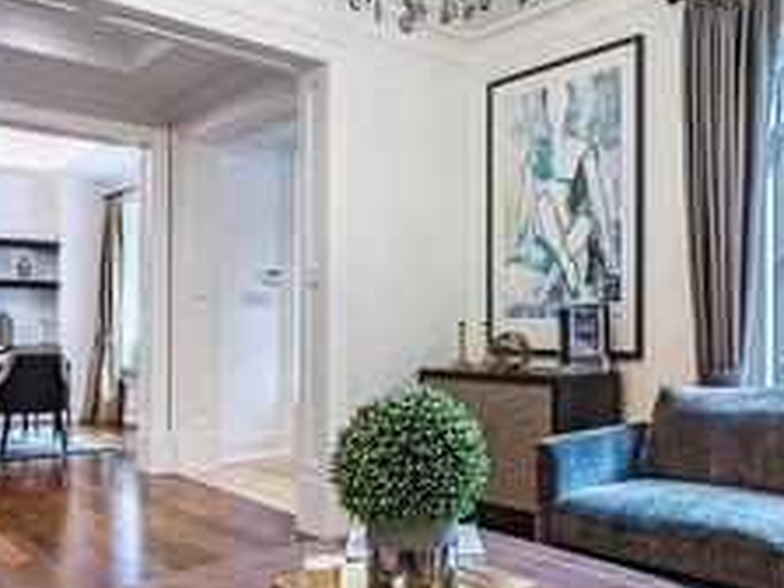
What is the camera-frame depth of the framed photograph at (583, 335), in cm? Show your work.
Edge pixels: (583, 302), (583, 365)
Actual size across the line of sight ≈ 30.7 cm
Size in pixels = 365 − 302 = 63 px
Focal length ≈ 800 px
Distance from the camera = focal length × actual size / size in pixels = 800 × 30.7 / 63 = 389.8 cm
